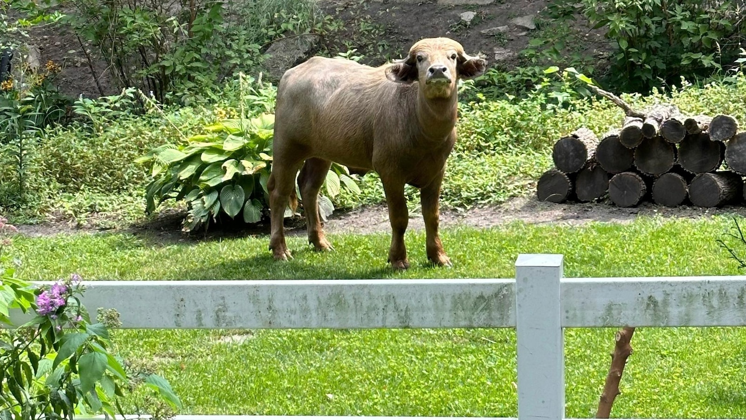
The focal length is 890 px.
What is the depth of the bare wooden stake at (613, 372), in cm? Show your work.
Edges: (628, 327), (605, 418)
Actual size ≈ 38.3 cm
Size in the image = √((628 - 605)² + (418 - 327)²) = 94 px
Distance from the camera = focal length × actual size / size in the image = 890 × 38.3 / 94 = 362.6 cm
